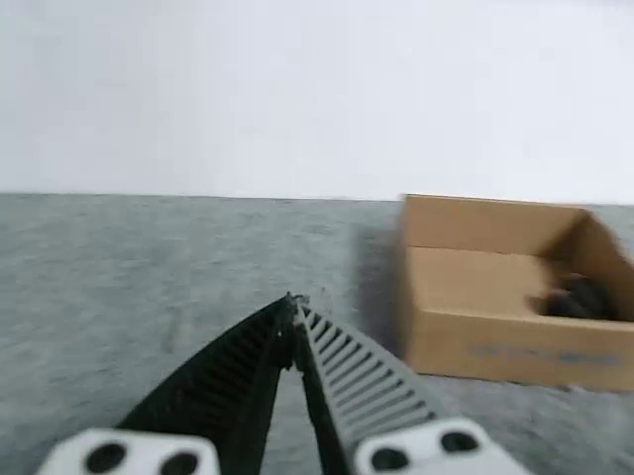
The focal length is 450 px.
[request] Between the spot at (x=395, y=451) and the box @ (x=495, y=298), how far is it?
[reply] Roughly 11.3 inches.
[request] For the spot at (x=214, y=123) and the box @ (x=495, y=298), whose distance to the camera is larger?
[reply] The spot at (x=214, y=123).
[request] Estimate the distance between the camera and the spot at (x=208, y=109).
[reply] Roughly 17.0 inches.
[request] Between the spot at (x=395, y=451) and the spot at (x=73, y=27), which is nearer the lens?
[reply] The spot at (x=395, y=451).
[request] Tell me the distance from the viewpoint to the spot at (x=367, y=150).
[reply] Roughly 17.8 inches.
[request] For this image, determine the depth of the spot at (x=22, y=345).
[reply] Roughly 11.2 inches.
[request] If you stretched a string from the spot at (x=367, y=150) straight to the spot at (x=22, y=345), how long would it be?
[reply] Roughly 13.0 inches.
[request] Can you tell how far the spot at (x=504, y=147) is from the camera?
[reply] Roughly 17.8 inches.
